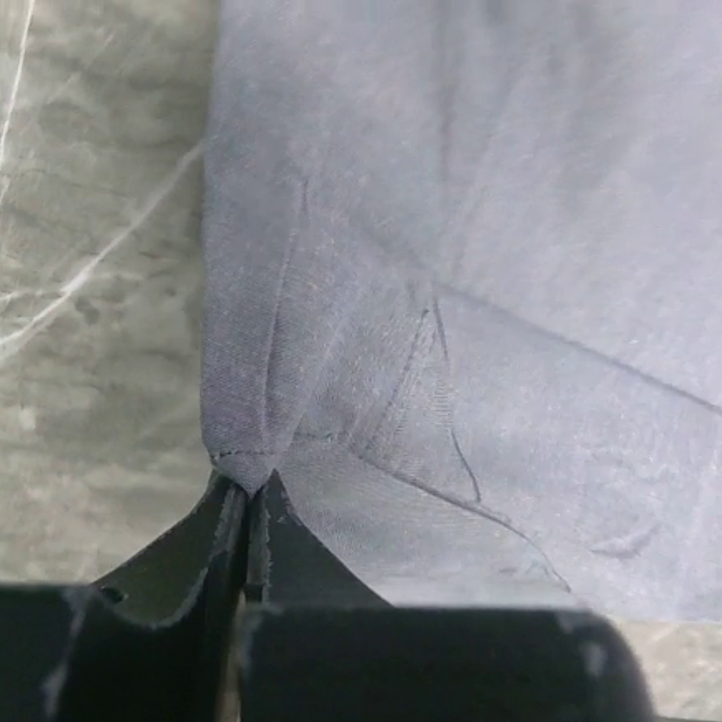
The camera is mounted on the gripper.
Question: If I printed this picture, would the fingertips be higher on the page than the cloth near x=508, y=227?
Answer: No

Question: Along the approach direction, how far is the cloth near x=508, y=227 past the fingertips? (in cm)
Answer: Approx. 9.0 centimeters

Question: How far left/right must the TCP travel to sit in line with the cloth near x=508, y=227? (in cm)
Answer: Right 7.6 centimeters

